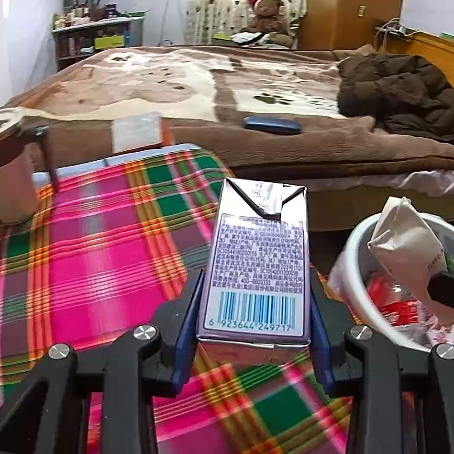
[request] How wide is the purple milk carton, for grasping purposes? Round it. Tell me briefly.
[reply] Something like 4 cm.
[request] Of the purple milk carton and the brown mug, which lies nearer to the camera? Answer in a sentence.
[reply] That's the purple milk carton.
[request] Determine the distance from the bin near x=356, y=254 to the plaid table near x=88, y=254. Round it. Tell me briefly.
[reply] Roughly 30 cm.
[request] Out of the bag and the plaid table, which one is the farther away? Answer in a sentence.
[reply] It would be the plaid table.
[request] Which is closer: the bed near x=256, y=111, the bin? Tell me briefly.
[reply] The bin, by the look of it.
